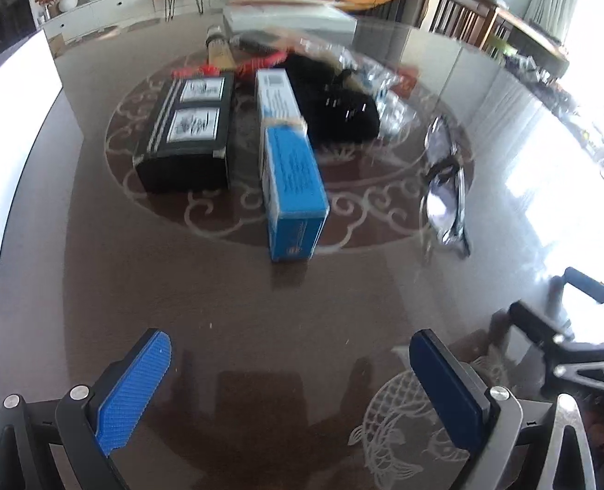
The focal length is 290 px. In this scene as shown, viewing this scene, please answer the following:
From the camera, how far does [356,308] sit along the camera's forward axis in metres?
0.160

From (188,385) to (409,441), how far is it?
124mm

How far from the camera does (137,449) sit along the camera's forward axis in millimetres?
102

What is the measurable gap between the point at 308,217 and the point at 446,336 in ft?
0.378

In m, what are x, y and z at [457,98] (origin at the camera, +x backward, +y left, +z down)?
(-0.334, -0.230, -0.214)

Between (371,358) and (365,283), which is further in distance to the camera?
(365,283)

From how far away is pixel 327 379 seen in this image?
0.453 ft

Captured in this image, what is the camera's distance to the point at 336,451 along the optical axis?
0.388 feet

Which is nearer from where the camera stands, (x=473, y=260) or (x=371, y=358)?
(x=371, y=358)

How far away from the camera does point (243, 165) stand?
0.667 ft

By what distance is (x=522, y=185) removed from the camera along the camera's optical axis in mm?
257

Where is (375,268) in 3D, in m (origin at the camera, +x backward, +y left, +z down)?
(-0.175, -0.046, 0.015)

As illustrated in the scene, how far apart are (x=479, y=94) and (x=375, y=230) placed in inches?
15.69

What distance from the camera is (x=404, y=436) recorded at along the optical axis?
0.409ft

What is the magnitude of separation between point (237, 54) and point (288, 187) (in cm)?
28.9

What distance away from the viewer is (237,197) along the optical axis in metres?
0.187

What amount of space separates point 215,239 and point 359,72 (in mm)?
209

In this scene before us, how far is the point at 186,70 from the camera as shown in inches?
10.85

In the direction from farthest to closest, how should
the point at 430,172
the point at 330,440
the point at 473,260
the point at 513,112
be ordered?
the point at 513,112 > the point at 430,172 > the point at 473,260 > the point at 330,440

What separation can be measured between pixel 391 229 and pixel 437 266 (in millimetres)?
42

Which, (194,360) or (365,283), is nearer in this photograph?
(194,360)

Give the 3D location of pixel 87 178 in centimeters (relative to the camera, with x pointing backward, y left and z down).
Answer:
(-18.2, 17.5, -5.6)

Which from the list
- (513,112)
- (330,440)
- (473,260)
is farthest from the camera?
(513,112)
